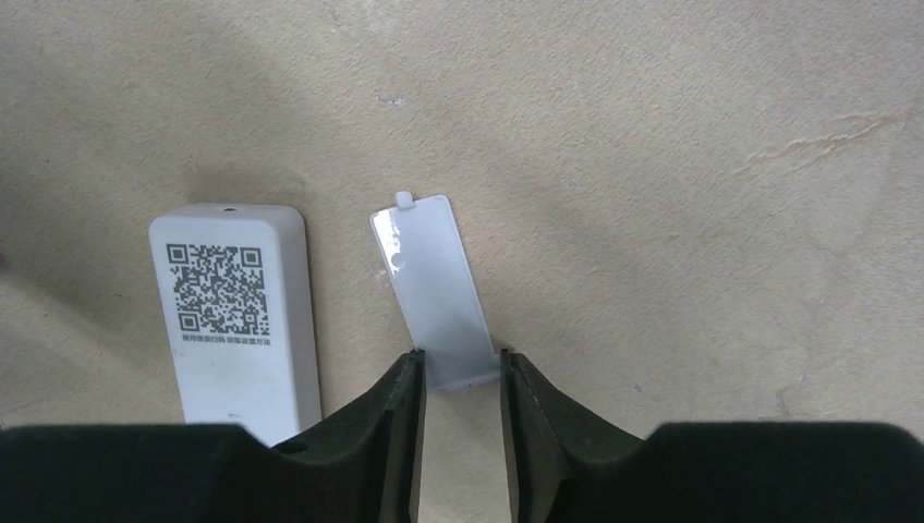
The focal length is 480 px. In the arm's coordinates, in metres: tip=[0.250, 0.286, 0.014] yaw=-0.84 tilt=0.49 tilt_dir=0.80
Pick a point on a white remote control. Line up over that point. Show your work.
White remote control: pixel (229, 250)
Going straight down, the gripper lands at: (465, 346)
Error right in the picture ≈ -0.060 m
Error up in the picture ≈ 0.036 m
Picture right, in the arm's axes = (cos(yaw), sin(yaw)) = (cos(-0.84), sin(-0.84)) = (0.667, -0.745)
Picture up, in the arm's axes = (-sin(yaw), cos(yaw)) = (0.745, 0.667)
Move = error right * picture right + error up * picture up = -0.060 * (0.667, -0.745) + 0.036 * (0.745, 0.667) = (-0.013, 0.069) m
New position = tip + move = (0.250, 0.286) + (-0.013, 0.069) = (0.237, 0.355) m
Length of the move = sqrt((-0.013)^2 + 0.069^2) = 0.070 m
Lined up to begin with (within 0.02 m)? 0.070 >= 0.02, so no
